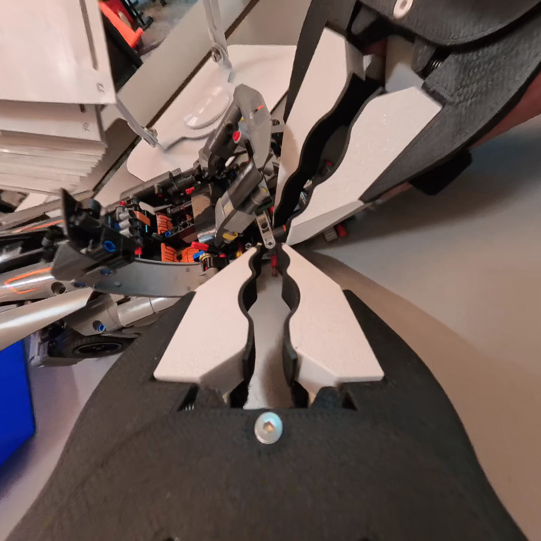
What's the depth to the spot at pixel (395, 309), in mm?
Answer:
roughly 139 millimetres
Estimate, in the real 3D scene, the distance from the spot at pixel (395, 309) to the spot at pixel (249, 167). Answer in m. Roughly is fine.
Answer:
roughly 0.12 metres
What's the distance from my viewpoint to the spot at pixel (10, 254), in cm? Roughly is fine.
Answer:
roughly 15 centimetres
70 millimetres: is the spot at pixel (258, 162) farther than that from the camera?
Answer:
yep
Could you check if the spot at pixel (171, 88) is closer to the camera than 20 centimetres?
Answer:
nope
